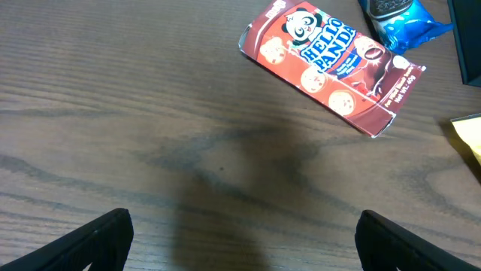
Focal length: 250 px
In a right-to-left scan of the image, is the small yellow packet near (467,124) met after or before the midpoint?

before

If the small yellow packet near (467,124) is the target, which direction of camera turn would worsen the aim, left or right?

left

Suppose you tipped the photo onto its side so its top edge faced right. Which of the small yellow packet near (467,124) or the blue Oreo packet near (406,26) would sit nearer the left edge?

the small yellow packet

